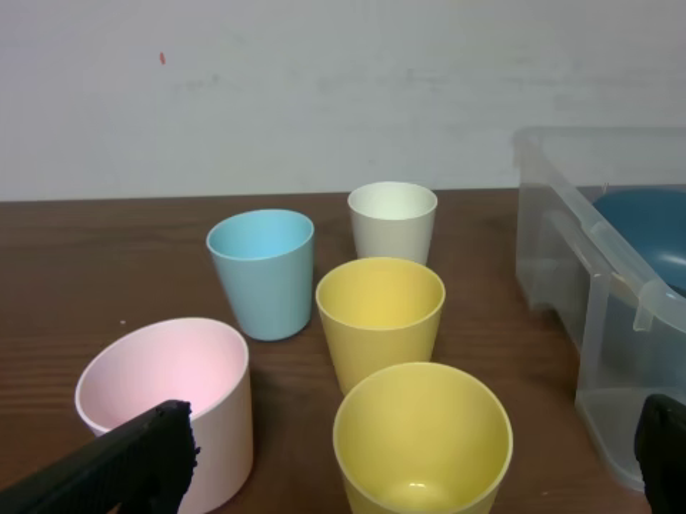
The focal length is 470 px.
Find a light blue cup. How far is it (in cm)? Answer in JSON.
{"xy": [262, 242], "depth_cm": 36.5}
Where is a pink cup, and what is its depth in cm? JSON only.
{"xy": [179, 359], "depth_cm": 25.9}
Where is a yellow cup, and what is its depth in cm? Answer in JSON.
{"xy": [379, 294], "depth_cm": 31.8}
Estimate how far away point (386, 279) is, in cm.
31.3
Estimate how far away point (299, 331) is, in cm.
37.1
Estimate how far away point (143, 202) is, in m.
0.569
